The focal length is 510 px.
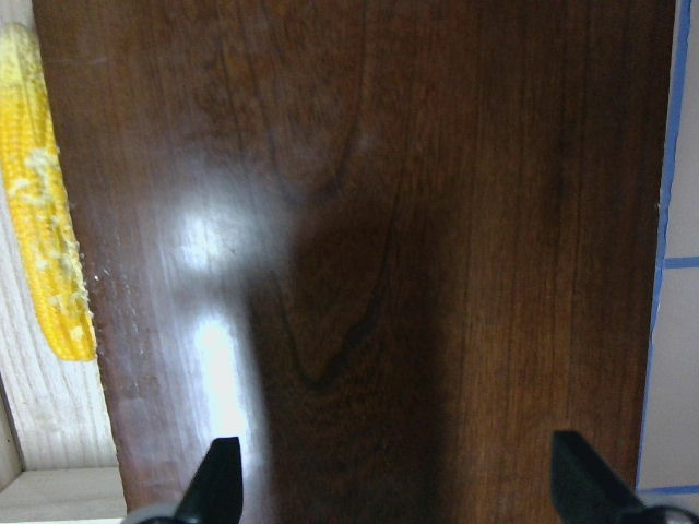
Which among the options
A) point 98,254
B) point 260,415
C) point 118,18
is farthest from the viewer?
point 260,415

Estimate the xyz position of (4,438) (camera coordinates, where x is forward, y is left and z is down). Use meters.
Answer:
(0.334, 0.231, 0.116)

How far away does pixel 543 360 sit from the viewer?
241 millimetres

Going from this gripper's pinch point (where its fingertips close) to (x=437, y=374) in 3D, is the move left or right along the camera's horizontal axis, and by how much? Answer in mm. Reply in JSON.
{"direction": "right", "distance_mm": 28}

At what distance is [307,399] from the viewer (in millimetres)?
242

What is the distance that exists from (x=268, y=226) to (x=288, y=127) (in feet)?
0.141

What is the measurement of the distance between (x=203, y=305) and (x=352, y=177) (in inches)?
3.45

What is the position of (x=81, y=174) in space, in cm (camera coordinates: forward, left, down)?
(21.2, 11.3, -3.8)

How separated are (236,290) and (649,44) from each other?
203mm

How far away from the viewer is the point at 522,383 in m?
0.243

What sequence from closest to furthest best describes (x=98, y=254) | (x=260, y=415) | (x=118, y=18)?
(x=118, y=18) → (x=98, y=254) → (x=260, y=415)

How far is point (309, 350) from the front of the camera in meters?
0.235

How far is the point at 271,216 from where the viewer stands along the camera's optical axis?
0.219 m

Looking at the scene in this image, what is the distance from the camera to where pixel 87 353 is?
10.73 inches

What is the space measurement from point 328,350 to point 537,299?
10.0 cm

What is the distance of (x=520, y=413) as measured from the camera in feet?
0.812

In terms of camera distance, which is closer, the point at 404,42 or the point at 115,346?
the point at 404,42

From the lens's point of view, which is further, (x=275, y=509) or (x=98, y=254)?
(x=275, y=509)

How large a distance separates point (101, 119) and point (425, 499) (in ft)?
0.764

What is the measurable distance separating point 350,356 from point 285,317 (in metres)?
0.035

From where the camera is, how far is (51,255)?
260 millimetres

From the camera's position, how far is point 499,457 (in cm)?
25.3

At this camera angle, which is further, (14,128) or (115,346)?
(14,128)

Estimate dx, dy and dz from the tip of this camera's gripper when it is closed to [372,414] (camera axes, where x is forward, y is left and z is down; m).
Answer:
(0.085, 0.003, 0.015)

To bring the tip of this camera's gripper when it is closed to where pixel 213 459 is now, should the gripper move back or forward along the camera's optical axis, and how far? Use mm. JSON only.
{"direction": "back", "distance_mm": 30}

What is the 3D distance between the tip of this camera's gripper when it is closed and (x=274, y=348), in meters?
0.091

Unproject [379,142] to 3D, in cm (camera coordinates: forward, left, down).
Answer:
(21.3, -1.1, -5.1)
